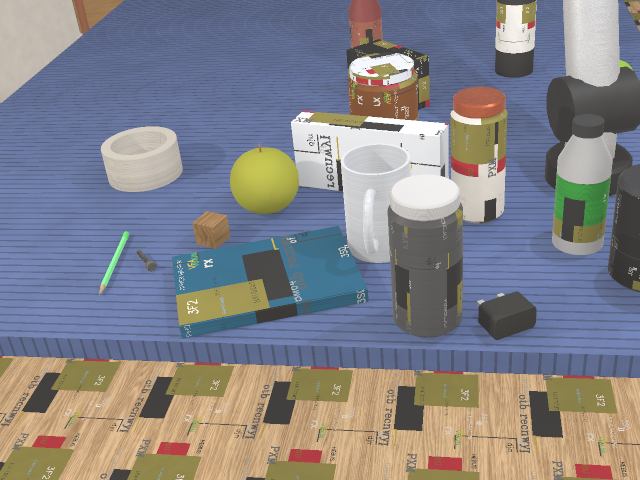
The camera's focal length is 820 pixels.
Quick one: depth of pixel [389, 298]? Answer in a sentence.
Pixel [389, 298] sits about 0.834 meters away.
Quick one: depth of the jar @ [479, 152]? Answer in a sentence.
The jar @ [479, 152] sits about 0.887 meters away.
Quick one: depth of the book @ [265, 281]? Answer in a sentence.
The book @ [265, 281] sits about 0.852 meters away.
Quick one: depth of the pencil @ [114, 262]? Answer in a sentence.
The pencil @ [114, 262] sits about 0.928 meters away.
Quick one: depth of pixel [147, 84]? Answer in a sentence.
Pixel [147, 84] sits about 1.421 meters away.
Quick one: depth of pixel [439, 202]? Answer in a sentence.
Pixel [439, 202] sits about 0.702 meters away.
